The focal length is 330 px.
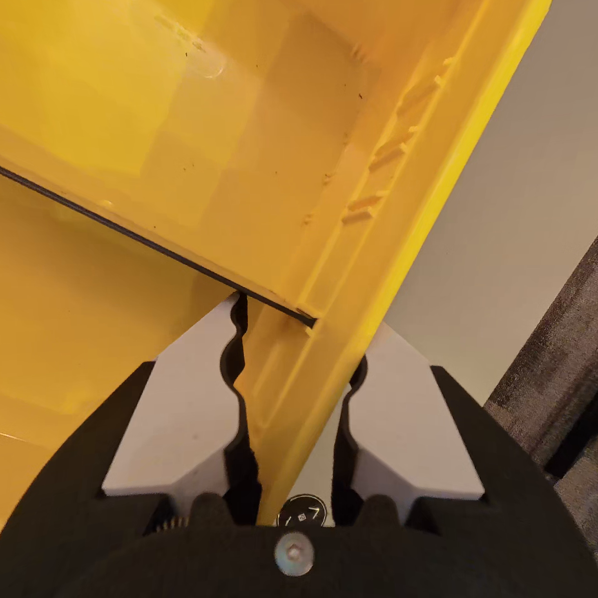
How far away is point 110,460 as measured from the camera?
0.207 ft

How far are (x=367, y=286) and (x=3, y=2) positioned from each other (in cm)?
19.6

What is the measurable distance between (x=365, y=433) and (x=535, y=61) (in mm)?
246

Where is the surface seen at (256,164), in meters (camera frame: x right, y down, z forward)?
(-0.022, -0.069, 0.179)

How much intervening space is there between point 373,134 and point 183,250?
0.105 metres

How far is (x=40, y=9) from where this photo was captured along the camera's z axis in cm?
15.3

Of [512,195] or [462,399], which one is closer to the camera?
[462,399]

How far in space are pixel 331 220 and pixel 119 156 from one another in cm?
10.8

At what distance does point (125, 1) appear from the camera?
0.521 ft

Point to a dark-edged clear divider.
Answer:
(73, 205)

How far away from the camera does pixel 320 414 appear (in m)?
0.101

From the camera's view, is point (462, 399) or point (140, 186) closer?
point (462, 399)

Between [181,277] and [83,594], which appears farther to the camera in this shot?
[181,277]

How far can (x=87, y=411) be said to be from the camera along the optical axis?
177mm

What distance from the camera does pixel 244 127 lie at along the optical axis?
6.92 inches

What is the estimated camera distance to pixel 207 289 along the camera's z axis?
18.1cm

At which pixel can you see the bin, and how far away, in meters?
[71, 63], 0.157 meters

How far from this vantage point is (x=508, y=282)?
222mm

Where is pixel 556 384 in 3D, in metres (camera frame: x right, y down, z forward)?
(0.885, 0.296, 1.125)
